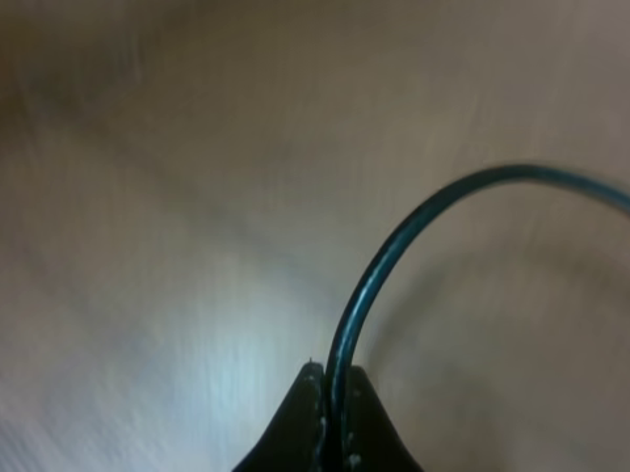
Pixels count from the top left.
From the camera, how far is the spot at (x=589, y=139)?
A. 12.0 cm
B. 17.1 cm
B
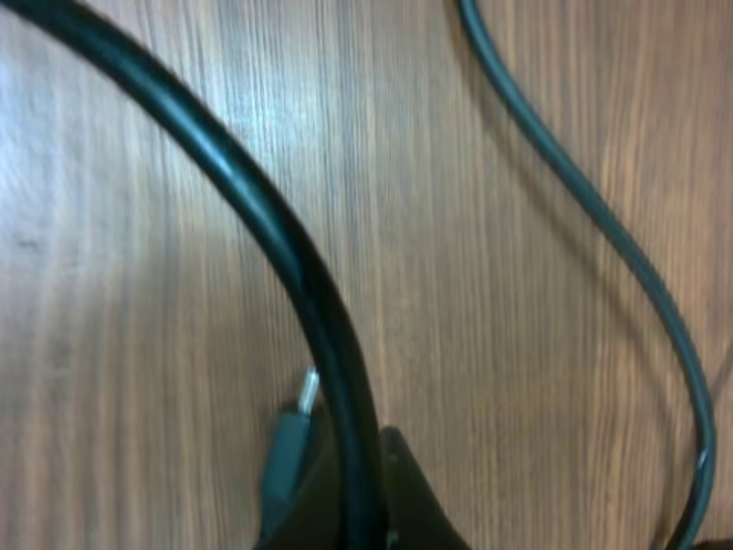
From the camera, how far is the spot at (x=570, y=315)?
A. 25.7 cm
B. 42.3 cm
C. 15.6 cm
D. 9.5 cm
C
